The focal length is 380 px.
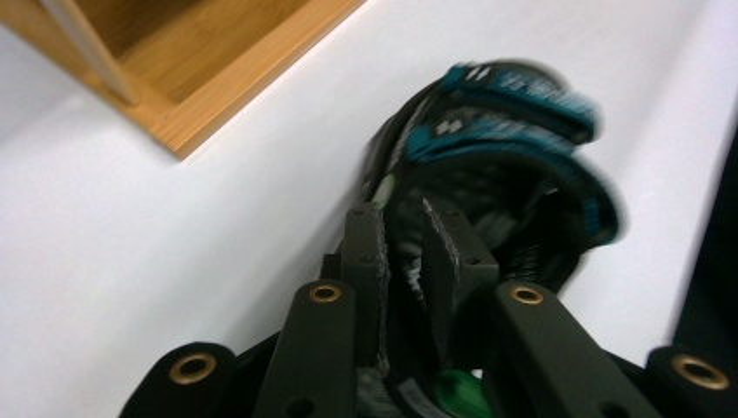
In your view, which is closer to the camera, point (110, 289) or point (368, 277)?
point (368, 277)

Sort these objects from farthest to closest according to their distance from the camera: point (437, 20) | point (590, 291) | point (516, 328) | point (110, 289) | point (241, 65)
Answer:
point (437, 20), point (241, 65), point (590, 291), point (110, 289), point (516, 328)

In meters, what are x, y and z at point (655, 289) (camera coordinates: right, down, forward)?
(0.146, 0.041, 0.192)

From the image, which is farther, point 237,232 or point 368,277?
point 237,232

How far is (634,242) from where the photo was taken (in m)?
0.201

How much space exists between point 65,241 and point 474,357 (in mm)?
189

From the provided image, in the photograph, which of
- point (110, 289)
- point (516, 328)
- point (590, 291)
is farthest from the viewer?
point (590, 291)

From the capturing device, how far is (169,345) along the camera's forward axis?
16.2 centimetres

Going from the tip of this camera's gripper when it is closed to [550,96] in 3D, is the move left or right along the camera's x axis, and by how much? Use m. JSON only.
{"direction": "right", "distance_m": 0.057}

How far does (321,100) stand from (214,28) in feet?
0.263

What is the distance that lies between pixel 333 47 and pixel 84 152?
0.150 meters

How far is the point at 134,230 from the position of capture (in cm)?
17.9

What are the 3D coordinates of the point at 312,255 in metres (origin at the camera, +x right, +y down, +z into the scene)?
(-0.028, 0.022, 0.184)

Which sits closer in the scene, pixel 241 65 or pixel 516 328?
pixel 516 328

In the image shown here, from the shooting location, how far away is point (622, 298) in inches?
7.40

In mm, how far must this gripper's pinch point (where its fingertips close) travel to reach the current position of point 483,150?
41

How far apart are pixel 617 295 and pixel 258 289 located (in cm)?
17.7

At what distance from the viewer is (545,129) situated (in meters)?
0.136

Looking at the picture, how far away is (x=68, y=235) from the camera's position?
0.574 feet

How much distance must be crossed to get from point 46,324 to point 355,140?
0.166 metres

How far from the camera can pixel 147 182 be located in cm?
18.9

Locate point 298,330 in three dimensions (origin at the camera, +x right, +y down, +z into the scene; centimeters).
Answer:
(-1.2, 2.0, 6.2)

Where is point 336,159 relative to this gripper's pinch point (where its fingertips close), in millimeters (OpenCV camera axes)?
(-27, -35, 92)

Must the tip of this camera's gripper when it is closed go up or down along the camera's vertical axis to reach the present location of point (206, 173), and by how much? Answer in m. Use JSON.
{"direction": "up", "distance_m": 0.026}

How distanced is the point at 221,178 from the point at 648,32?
30.9cm

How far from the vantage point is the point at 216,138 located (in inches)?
8.01

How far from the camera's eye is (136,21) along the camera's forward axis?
0.224m
